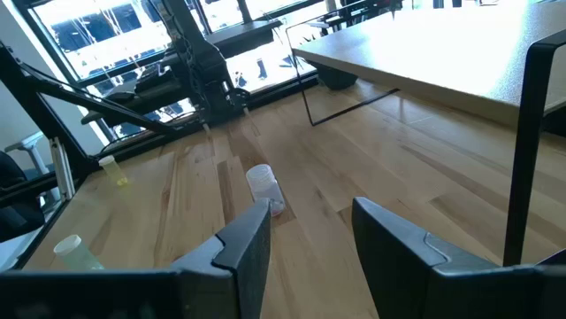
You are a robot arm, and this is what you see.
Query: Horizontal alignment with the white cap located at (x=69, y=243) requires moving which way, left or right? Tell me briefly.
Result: My answer: left.
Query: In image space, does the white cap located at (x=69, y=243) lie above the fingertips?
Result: No.
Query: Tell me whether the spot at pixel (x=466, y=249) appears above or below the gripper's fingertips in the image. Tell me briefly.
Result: In the image, the spot at pixel (x=466, y=249) is below the gripper's fingertips.
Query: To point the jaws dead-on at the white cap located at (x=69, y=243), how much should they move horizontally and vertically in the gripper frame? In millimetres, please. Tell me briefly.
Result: It's 267 mm left and 153 mm down.
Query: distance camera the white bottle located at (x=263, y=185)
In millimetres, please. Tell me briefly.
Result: Roughly 341 mm from the viewpoint.
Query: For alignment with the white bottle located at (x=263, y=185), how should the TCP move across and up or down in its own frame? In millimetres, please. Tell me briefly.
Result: Shift 40 mm left and 94 mm down.
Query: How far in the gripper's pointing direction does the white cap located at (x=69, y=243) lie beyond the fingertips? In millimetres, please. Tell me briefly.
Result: Around 179 mm to go.
